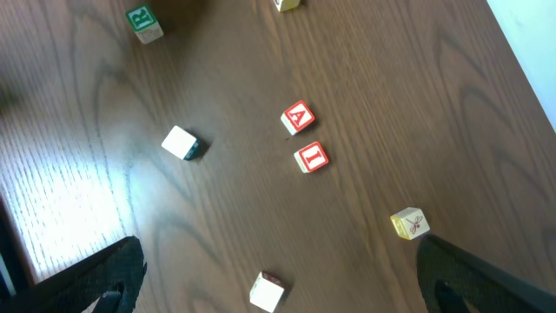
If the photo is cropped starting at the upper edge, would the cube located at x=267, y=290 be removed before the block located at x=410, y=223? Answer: no
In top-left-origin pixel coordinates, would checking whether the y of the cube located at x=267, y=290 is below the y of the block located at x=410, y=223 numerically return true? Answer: no
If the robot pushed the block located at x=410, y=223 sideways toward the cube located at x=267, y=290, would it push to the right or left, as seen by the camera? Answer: left
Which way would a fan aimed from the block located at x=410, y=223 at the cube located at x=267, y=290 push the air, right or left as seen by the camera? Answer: left
